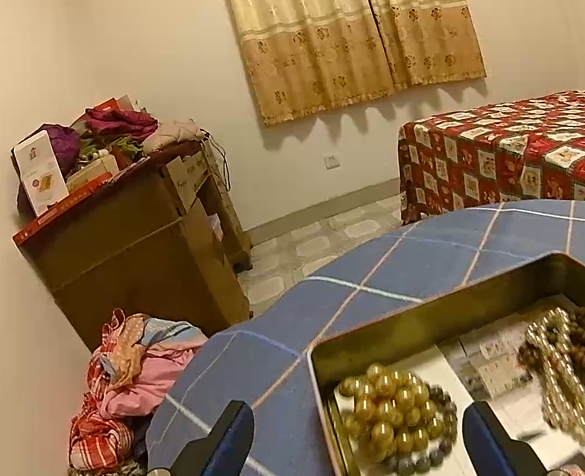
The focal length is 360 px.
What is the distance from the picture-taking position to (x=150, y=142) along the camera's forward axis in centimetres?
139.6

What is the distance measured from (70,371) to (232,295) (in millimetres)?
698

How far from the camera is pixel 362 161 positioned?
7.499 feet

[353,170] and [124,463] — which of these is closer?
[124,463]

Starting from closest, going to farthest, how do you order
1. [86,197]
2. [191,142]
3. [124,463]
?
[124,463] < [86,197] < [191,142]

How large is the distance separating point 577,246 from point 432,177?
1.025 meters

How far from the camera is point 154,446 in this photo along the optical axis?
0.249 metres

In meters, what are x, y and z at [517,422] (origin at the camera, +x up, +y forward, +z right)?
(-0.101, 0.150, 0.126)

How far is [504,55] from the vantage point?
202.0 cm

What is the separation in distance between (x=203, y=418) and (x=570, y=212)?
1.414ft

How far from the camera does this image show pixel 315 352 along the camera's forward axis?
8.26 inches

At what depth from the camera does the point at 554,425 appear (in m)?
0.135

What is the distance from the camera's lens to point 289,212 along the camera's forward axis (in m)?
2.360

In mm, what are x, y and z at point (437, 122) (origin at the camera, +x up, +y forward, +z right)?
(439, 1167, 498)

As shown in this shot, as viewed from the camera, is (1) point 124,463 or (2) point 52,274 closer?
(1) point 124,463

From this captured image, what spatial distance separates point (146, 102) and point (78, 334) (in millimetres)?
1448

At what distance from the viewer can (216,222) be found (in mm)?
1669
